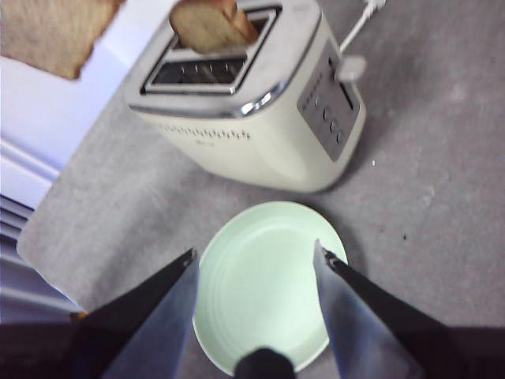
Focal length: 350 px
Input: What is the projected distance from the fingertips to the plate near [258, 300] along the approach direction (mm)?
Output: 229 mm more.
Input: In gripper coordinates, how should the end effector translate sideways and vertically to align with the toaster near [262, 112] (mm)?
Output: Move 4 mm right and 21 mm up.
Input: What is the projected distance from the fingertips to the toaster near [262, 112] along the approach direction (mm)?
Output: 205 mm more.
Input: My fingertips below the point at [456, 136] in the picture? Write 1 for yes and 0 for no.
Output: 1.
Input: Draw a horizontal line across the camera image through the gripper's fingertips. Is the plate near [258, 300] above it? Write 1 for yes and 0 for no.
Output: 0.
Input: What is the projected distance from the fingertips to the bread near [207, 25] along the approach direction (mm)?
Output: 311 mm more.
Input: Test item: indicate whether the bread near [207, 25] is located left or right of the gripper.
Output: From what I can see, left.
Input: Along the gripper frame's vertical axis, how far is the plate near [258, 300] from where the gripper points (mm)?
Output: Move 203 mm down.
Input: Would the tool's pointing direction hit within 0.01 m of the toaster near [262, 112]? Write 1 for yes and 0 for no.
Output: 0
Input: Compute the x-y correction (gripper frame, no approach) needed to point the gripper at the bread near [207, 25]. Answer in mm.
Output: It's 55 mm left and 97 mm up.
